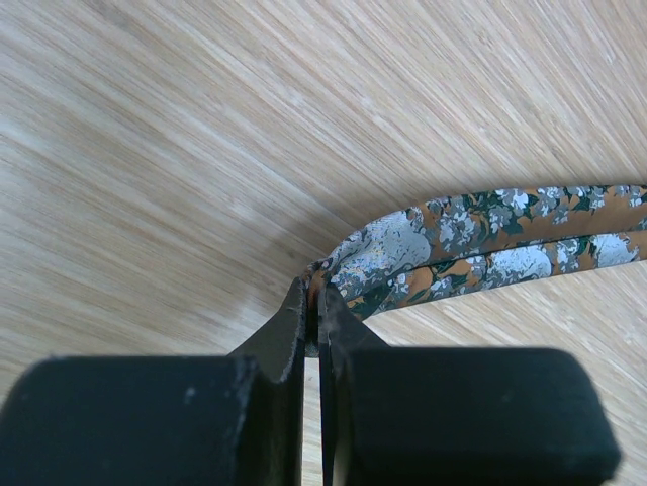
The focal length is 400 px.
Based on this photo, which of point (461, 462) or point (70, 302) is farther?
point (70, 302)

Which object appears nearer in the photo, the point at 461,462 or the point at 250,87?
the point at 461,462

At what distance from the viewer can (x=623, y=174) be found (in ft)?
0.854

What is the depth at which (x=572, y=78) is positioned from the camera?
0.744ft

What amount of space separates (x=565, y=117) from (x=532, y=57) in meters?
0.044

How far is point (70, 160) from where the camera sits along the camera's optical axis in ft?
0.442

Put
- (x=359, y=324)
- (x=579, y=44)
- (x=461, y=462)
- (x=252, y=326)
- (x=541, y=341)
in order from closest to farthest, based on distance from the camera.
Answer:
(x=461, y=462)
(x=359, y=324)
(x=252, y=326)
(x=579, y=44)
(x=541, y=341)

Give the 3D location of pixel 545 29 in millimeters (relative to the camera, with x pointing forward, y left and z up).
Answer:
(212, -120, 116)

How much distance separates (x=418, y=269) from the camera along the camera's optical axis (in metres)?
0.188

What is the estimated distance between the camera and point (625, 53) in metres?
0.242

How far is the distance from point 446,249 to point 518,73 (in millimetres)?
105

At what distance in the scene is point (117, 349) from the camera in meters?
0.151

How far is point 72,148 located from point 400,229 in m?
0.130

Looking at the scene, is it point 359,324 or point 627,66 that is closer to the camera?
point 359,324

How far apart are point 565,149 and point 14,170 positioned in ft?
0.881

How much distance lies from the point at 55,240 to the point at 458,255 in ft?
0.560

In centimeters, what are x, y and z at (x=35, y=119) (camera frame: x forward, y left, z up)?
(12.9, 9.5, 4.1)

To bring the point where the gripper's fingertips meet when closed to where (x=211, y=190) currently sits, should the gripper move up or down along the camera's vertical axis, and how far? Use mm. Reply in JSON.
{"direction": "up", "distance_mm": 39}

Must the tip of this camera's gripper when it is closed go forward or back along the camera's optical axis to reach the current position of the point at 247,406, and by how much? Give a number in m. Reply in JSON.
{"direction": "back", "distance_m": 0.111}

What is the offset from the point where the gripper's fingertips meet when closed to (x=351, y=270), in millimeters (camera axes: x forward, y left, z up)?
(16, -14, 8)

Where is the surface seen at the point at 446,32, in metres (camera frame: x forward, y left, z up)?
(0.187, -0.058, 0.101)

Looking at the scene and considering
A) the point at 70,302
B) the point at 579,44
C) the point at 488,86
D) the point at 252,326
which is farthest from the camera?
the point at 579,44

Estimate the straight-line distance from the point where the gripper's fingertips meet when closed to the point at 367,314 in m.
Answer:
0.039

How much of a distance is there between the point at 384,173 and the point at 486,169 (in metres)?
0.064

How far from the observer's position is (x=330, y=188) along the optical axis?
0.176 metres

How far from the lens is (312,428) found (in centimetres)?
19.3

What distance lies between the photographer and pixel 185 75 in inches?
5.71
